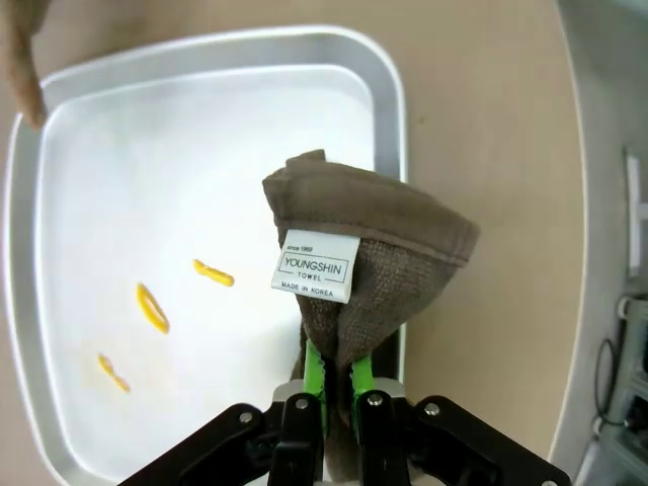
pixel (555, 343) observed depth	22.4 centimetres.
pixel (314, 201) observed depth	11.7 centimetres.
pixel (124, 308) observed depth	23.7 centimetres.
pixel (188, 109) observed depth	22.9 centimetres.
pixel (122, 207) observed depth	23.4 centimetres.
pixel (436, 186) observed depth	22.5 centimetres.
